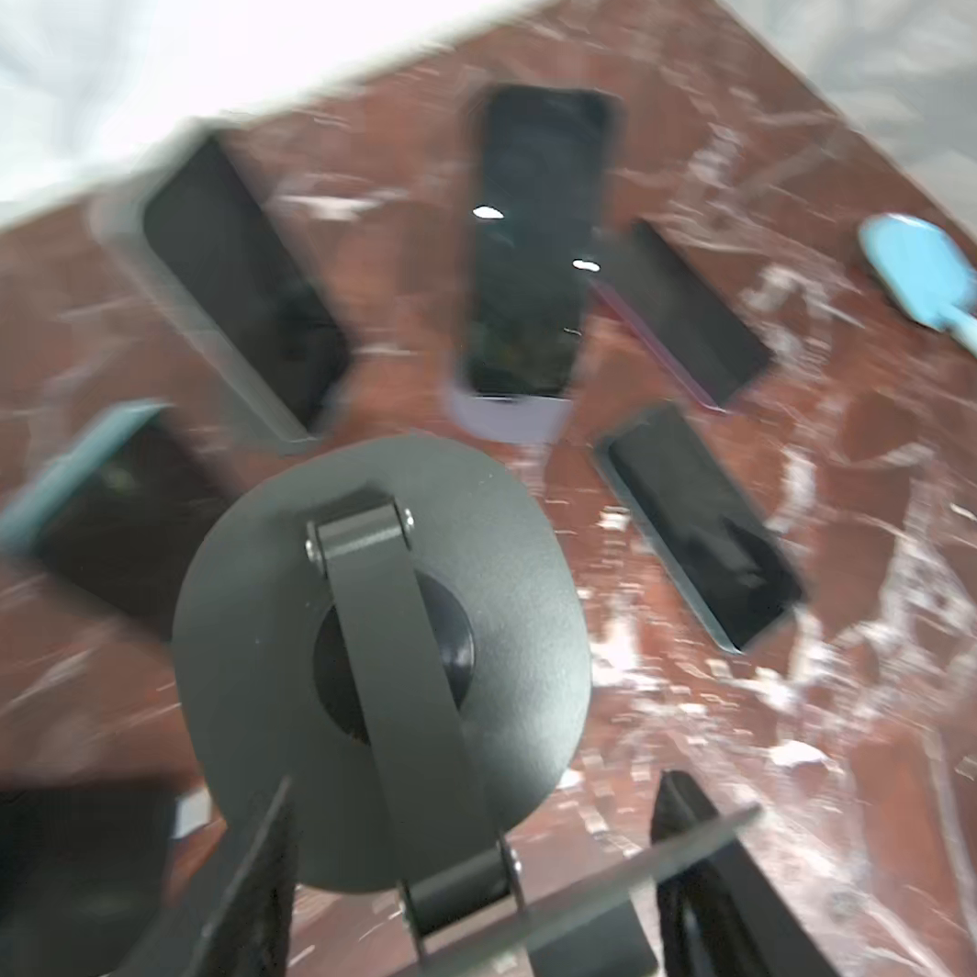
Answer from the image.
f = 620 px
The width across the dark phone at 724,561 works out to 2.7 in.
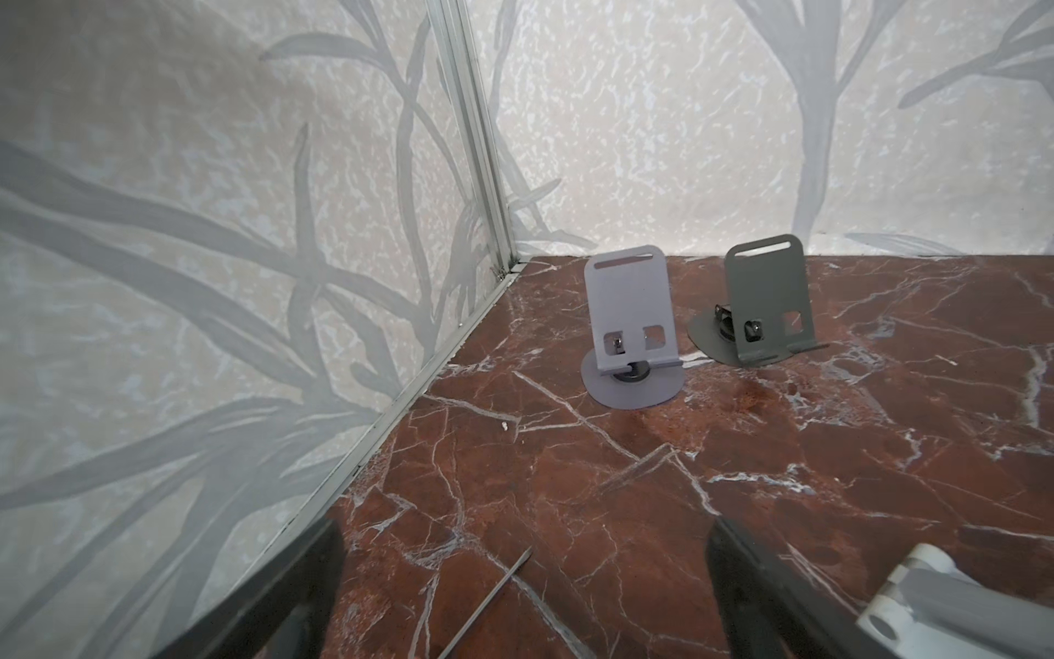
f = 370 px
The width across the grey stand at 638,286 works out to 2.3 in.
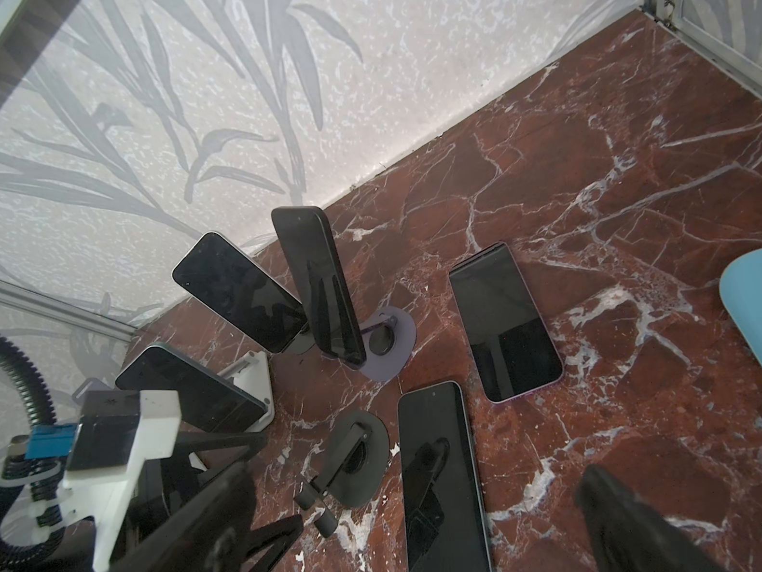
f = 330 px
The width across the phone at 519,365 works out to 2.8 in.
